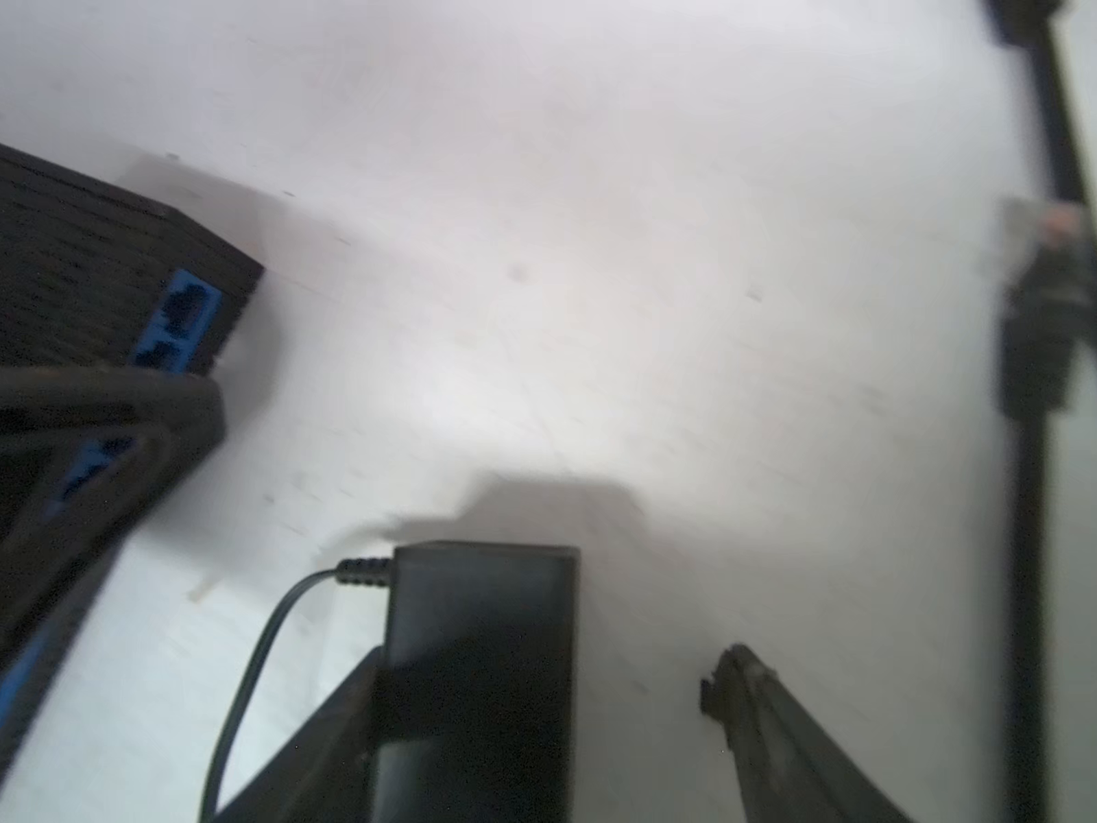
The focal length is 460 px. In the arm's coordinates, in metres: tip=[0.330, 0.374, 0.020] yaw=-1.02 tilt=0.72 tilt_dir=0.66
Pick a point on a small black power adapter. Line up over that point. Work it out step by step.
Small black power adapter: pixel (483, 642)
Where the gripper would land: (556, 668)
Error right in the image ≈ -0.012 m
Error up in the image ≈ 0.007 m
Image right, in the arm's axes = (cos(yaw), sin(yaw)) = (cos(-1.02), sin(-1.02)) = (0.523, -0.852)
Image up, in the arm's axes = (-sin(yaw), cos(yaw)) = (0.852, 0.523)
Move = error right · image right + error up · image up = -0.012 · (0.523, -0.852) + 0.007 · (0.852, 0.523) = (0.000, 0.014) m
Goal = tip + move = (0.330, 0.374) + (0.000, 0.014) = (0.330, 0.388) m
Length of the move = √(0.000² + 0.014²) = 0.014 m
Lined up to begin with (within 0.02 m)? 0.014 < 0.02, so yes
